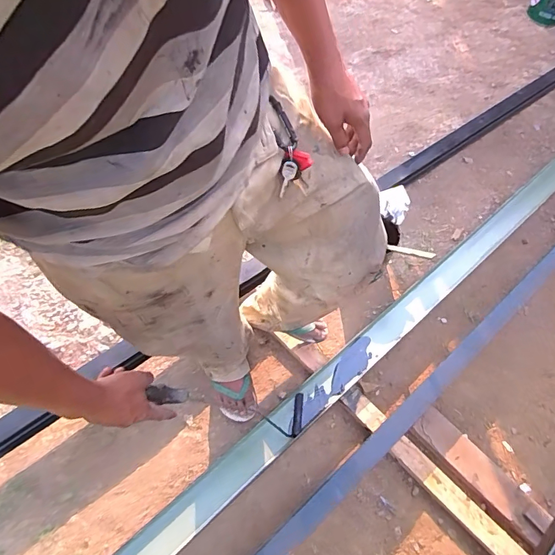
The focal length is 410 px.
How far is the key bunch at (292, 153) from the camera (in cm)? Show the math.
Endpoints: (270, 95), (282, 196)
True size ≈ 13.6 cm
Size in the image = √((282 − 270)² + (196 − 95)²) = 102 px
Depth = focal length × true size ÷ size in the image = 410 × 13.6 ÷ 102 = 54.7 cm
